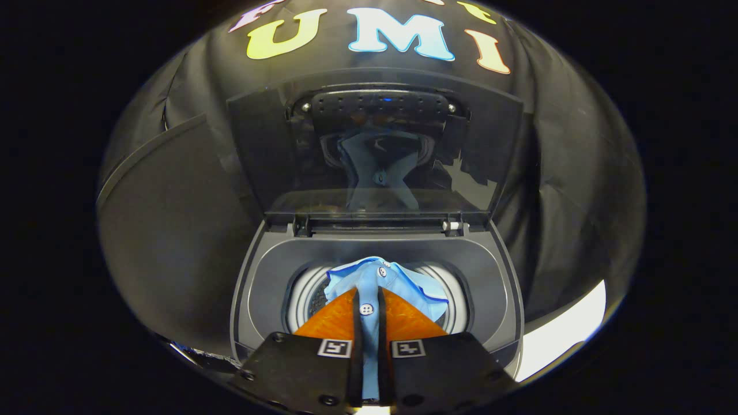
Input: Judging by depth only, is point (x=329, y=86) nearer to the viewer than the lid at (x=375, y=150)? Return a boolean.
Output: true
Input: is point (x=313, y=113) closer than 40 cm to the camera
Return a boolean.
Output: true
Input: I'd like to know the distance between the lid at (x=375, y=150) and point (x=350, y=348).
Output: Just about 206 mm.
